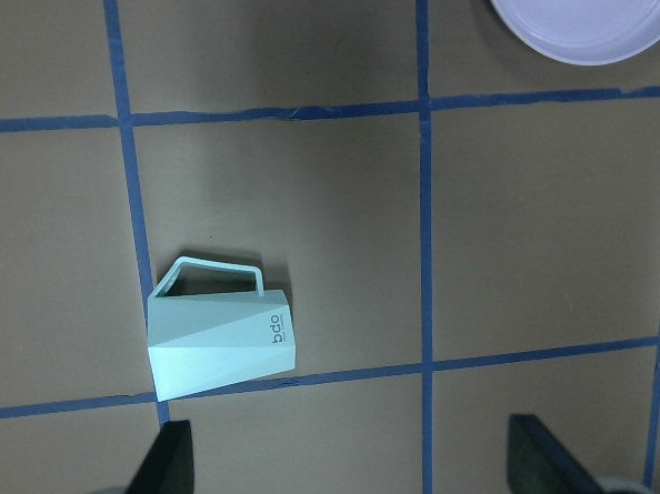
The sideways correction needed to align the end effector with the plate seen at column 589, row 20 is 21.8 cm to the right.
The tool-frame vertical offset from the gripper line to the plate seen at column 589, row 20 comes out to 21.1 cm up.
In the gripper's forward direction, the gap from the tips to the plate seen at column 589, row 20 measures 29.2 cm.
